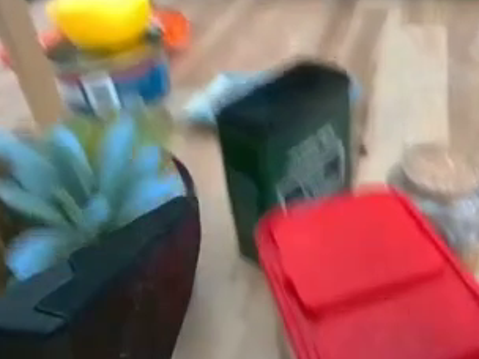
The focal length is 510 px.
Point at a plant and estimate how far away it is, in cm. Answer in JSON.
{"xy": [89, 181], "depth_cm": 14.9}
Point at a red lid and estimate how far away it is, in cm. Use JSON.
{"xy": [401, 337], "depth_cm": 11.2}
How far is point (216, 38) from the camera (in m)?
0.487
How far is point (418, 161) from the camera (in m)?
0.202
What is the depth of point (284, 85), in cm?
21.7
